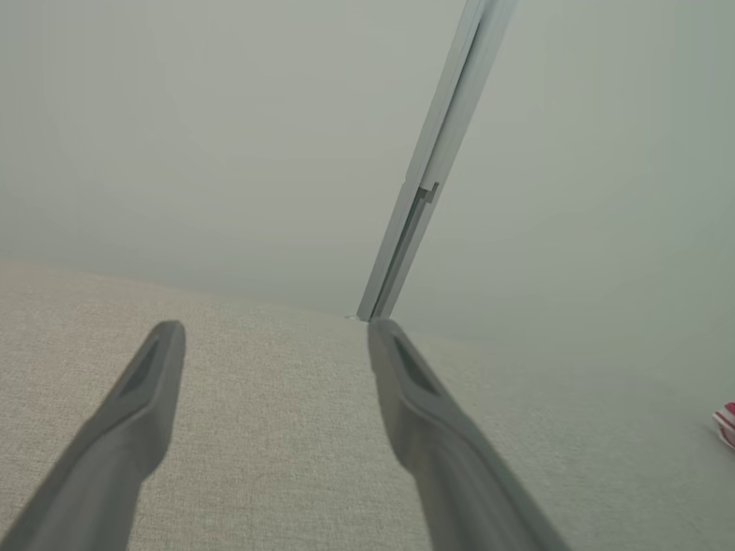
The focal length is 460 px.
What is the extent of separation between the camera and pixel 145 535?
194mm

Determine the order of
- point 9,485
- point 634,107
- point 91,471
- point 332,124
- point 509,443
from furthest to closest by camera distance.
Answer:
point 634,107 > point 332,124 > point 509,443 > point 9,485 > point 91,471

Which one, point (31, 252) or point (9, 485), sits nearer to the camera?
point (9, 485)

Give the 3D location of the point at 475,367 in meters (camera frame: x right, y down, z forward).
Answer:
(0.108, 0.095, 0.487)

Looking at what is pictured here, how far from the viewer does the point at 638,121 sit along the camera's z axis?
0.841m

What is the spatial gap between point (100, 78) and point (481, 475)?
0.703 meters

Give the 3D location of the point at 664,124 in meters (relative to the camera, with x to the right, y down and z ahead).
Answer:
(0.486, -0.250, 0.854)

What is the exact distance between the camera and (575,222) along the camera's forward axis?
886mm

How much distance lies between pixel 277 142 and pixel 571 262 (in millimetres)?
581

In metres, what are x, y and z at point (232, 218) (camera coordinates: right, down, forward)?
(-0.211, -0.090, 0.706)

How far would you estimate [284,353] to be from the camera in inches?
15.03

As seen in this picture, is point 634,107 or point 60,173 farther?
point 634,107

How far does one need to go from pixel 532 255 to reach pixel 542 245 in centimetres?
2.3

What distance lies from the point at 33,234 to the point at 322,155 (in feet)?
1.502

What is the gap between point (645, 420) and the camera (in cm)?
51.1

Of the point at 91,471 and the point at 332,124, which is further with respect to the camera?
the point at 332,124

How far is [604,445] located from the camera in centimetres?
42.3

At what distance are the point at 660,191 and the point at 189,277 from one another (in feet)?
2.730

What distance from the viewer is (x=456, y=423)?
0.247 feet

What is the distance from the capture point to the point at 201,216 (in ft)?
2.260

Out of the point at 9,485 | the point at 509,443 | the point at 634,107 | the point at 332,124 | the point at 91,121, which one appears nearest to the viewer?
the point at 9,485

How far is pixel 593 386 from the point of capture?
552 millimetres

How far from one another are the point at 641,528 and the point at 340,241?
0.551 meters
